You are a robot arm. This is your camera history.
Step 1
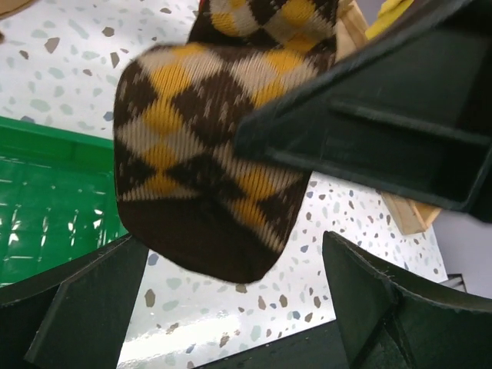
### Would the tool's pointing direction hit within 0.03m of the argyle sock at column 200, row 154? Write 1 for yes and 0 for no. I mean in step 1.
0

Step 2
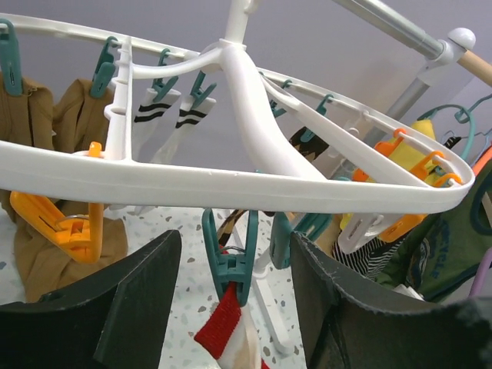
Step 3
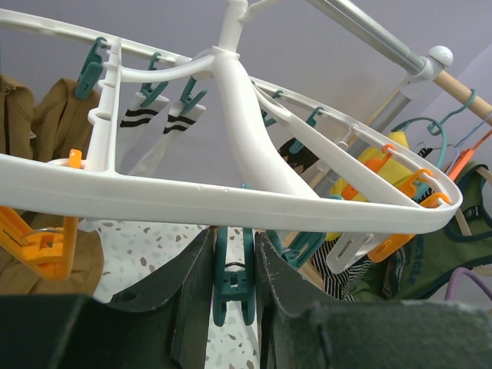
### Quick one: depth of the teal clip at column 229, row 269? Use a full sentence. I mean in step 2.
The teal clip at column 229, row 269 appears at a camera distance of 0.156m.

